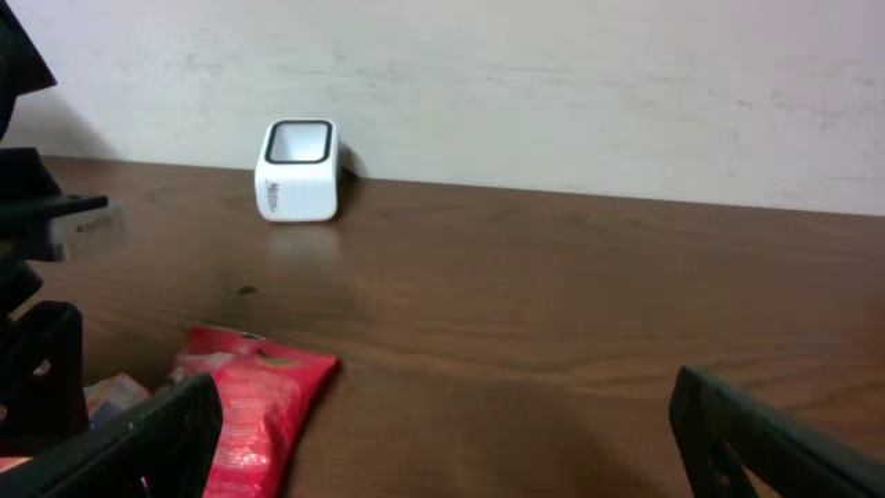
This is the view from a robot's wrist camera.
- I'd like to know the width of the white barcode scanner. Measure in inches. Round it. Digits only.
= 3
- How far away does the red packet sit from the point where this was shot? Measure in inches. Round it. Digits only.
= 11
